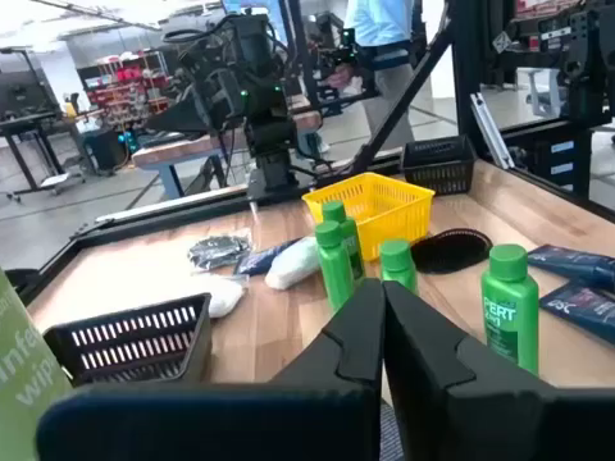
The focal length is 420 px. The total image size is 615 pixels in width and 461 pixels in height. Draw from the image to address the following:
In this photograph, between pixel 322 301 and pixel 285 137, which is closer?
pixel 322 301

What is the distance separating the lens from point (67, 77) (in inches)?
157.30

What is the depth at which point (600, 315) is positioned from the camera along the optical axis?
30.4 cm

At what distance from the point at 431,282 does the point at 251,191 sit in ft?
1.52

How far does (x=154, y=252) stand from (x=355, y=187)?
350 millimetres

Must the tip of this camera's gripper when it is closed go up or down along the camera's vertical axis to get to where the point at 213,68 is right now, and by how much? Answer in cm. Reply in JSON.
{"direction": "up", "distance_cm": 24.8}

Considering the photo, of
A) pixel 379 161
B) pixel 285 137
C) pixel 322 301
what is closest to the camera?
pixel 322 301

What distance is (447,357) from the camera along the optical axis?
2.52 inches

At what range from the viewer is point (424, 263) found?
0.47 meters

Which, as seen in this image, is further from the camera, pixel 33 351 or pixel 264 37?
pixel 264 37

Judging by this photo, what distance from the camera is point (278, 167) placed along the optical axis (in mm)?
779

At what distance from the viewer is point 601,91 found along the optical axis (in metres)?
0.77

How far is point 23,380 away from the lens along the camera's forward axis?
0.22 meters

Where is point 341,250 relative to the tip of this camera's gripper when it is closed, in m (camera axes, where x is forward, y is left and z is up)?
(0.266, -0.011, 0.002)

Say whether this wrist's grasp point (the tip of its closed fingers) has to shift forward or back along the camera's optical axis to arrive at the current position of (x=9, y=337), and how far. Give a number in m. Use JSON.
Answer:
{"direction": "forward", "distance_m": 0.106}

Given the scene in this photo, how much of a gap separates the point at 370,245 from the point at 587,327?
0.810ft

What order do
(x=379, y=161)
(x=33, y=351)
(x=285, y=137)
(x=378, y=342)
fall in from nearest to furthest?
(x=378, y=342) → (x=33, y=351) → (x=285, y=137) → (x=379, y=161)

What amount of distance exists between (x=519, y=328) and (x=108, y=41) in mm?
4478

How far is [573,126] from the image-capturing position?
80.2cm

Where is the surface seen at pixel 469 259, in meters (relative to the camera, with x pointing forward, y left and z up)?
(0.461, -0.186, -0.033)

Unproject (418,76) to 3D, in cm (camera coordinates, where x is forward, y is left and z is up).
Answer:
(76.3, -20.9, 29.0)

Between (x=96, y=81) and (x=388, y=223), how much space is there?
13.776 feet

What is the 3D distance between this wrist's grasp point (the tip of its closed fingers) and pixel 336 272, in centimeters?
26.9

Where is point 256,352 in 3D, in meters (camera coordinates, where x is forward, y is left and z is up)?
(0.401, 0.047, -0.117)

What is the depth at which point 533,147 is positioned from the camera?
32.21 inches

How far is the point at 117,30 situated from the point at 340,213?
4258 millimetres

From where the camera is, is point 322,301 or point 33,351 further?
point 322,301
